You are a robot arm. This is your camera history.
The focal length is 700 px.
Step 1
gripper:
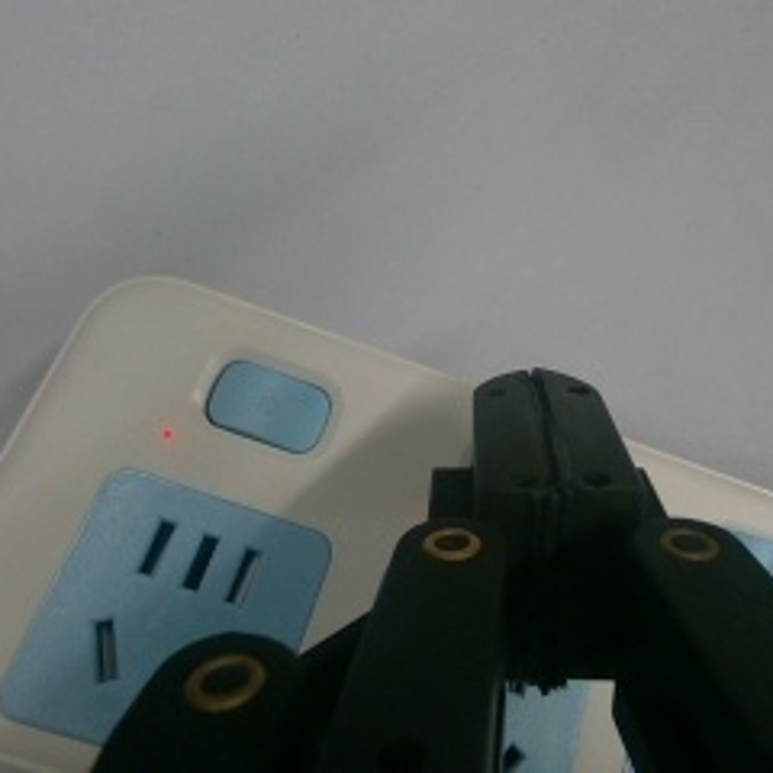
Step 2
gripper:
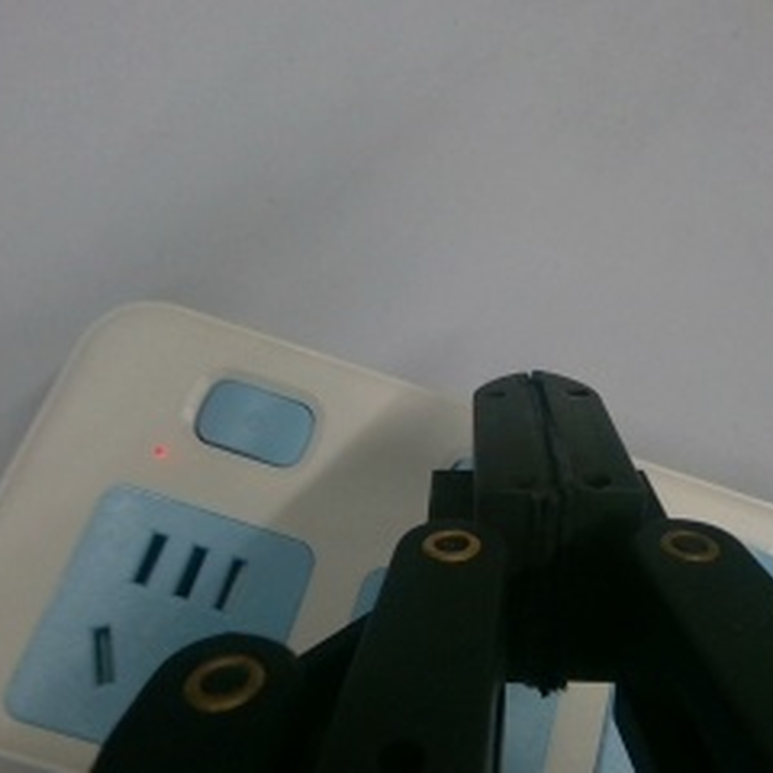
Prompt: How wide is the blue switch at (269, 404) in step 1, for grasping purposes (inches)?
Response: 0.5in

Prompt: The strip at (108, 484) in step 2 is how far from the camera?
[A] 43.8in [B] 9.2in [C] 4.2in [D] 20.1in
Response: [C] 4.2in

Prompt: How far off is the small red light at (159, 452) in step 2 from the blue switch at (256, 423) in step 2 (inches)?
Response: 0.6in

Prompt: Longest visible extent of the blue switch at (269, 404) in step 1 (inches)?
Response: 0.7in

